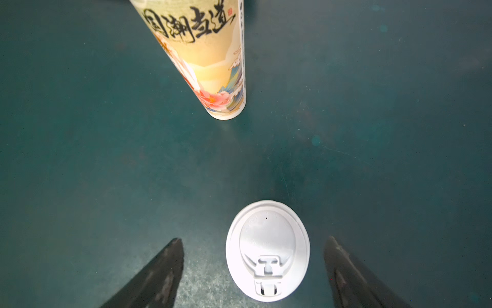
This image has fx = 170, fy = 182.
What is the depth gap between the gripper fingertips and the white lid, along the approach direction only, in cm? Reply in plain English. Along the tool axis, the white lid sits beyond the tool tip by 6.5 cm.
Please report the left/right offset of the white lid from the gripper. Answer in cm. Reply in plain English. The arm's lateral step to align the jaws with the white lid is 2.1 cm right.
